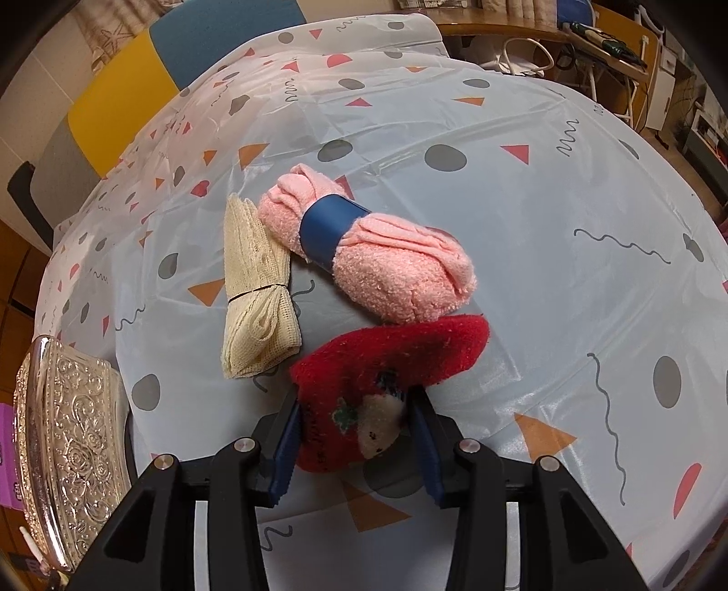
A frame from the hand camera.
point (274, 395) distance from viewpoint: 14 centimeters.
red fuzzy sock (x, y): (387, 363)
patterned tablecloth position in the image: (546, 181)
